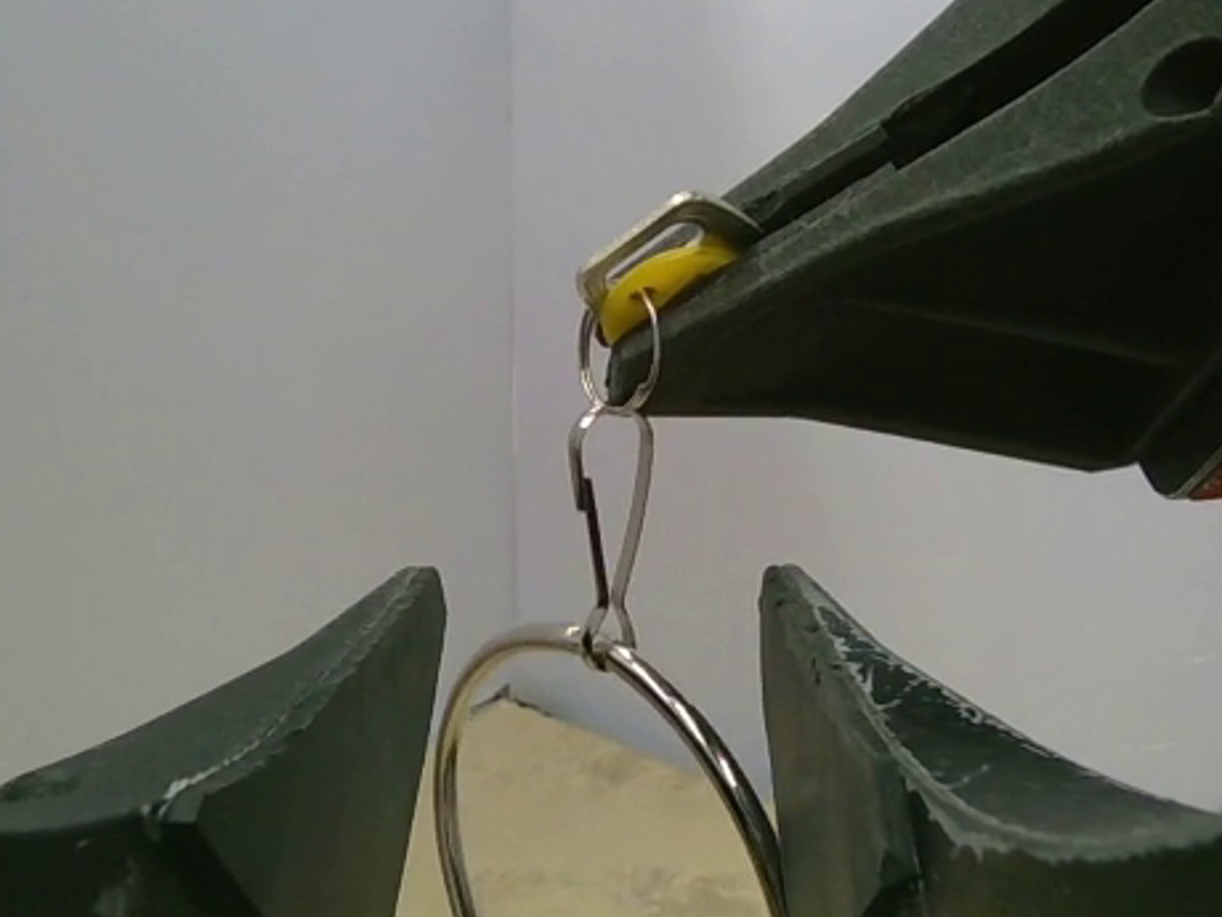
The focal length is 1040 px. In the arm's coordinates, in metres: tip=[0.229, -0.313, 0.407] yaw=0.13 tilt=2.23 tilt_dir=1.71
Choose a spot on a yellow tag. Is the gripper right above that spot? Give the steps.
Yellow tag: at (670, 272)
Where the gripper would land: (599, 589)
Gap right in the image ≈ 0.010 m
Gap up in the image ≈ -0.003 m
Image right, in the arm's axes = (cos(yaw), sin(yaw)) = (cos(0.13), sin(0.13)) = (0.992, 0.130)
Image up, in the arm's axes = (-sin(yaw), cos(yaw)) = (-0.130, 0.992)
Move = gap right * image right + gap up * image up = 0.010 * (0.992, 0.130) + (-0.003) * (-0.130, 0.992) = (0.010, -0.002) m
New position = tip + move = (0.229, -0.313) + (0.010, -0.002) = (0.239, -0.315) m
Distance to move = sqrt(0.010^2 + (-0.002)^2) = 0.010 m
Lined up (within 0.02 m)? 0.010 < 0.02, so yes
